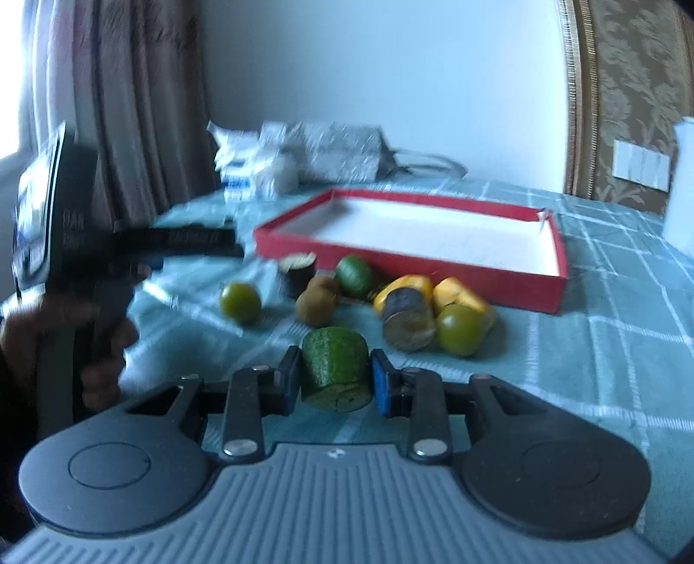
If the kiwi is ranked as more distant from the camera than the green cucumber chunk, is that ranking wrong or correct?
correct
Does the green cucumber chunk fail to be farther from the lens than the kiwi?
yes
